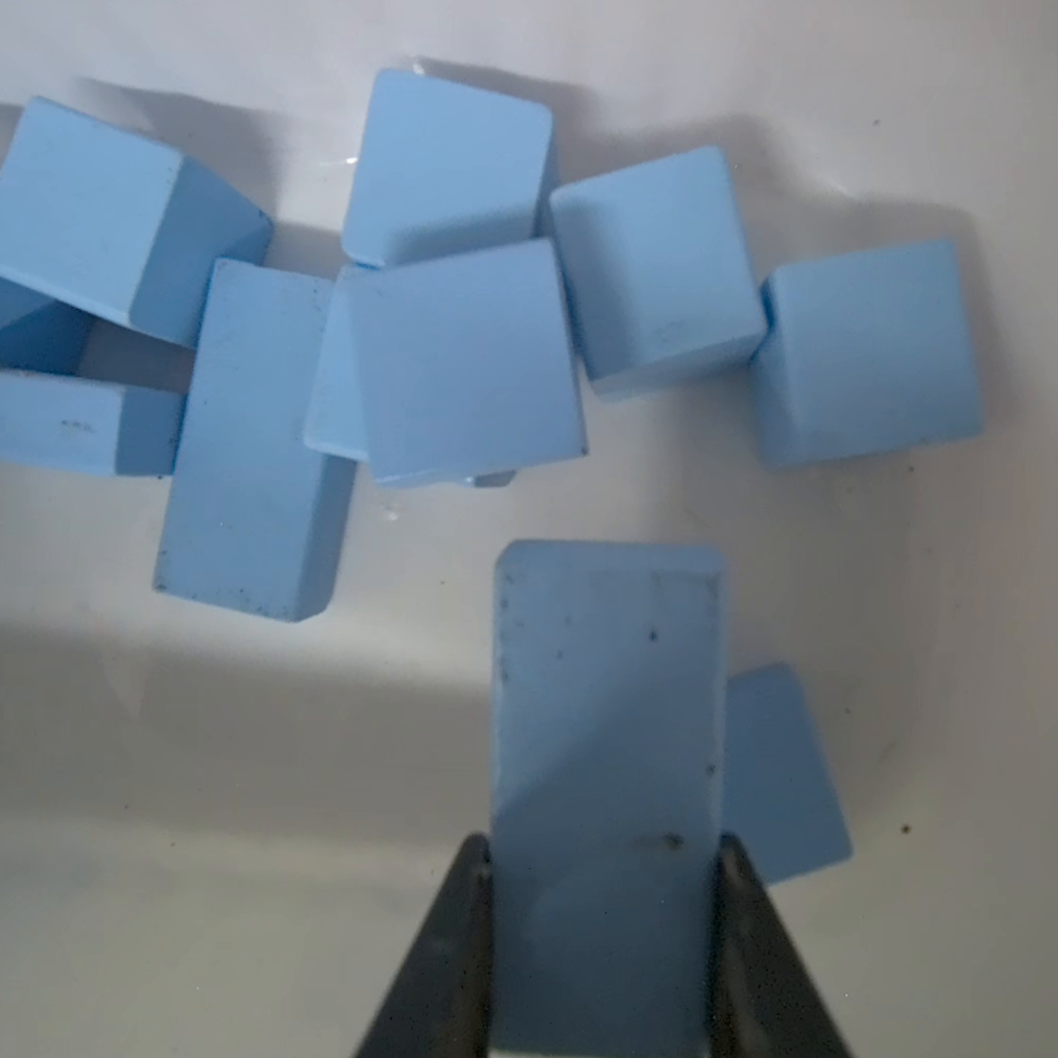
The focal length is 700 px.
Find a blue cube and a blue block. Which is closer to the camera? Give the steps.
Blue cube: pixel (866, 380), depth: about 11.2 cm
Blue block: pixel (608, 615), depth: about 8.4 cm
Compare the depths: 8.4 < 11.2
Closer: blue block
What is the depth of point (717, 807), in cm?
8.5
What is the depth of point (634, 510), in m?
0.143
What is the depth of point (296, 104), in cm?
13.7
